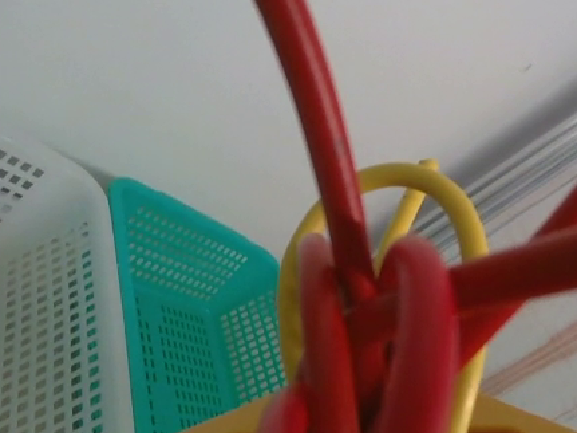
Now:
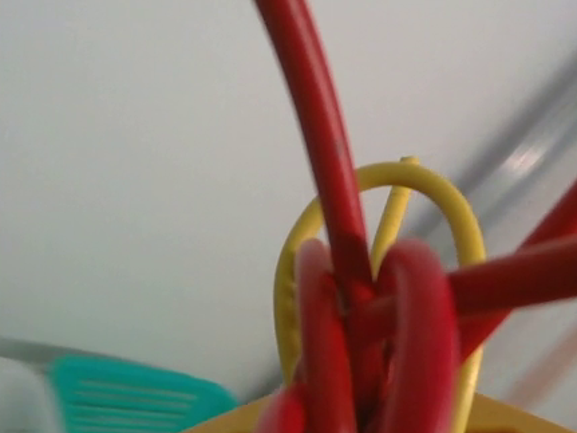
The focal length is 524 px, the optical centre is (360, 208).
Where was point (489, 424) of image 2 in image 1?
on the gripper
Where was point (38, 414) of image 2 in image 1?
[94, 220]
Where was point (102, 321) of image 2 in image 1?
[167, 161]
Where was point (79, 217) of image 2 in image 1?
[161, 37]
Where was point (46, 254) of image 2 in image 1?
[122, 70]
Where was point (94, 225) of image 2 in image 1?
[174, 51]
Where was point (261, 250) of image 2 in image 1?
hidden
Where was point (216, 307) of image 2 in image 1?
[280, 176]
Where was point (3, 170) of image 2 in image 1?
out of view
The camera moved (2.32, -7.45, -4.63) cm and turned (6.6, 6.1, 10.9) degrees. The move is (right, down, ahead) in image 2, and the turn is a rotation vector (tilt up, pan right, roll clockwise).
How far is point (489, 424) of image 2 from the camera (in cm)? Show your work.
In image 1: it moves with the camera, so can't triangulate
Depth ≈ 7.2 cm
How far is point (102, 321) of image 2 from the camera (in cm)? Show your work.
In image 1: (167, 161)
Lens distortion: small
Without the rotation = (167, 161) rotated by (-6.6, -6.1, -10.9) degrees = (101, 265)
Parallax in y = 265 − 321 = -56 px
Pixels from centre = 265 − 208 = 57 px
Depth = (focal length × move down − pixels from centre × move ahead) ÷ parallax = (524 × (-7.45) − 57 × (-4.63)) ÷ (-56) = (-3903.8 − (-263.91)) ÷ (-56) = -3639.89 ÷ (-56) = 65.0 cm
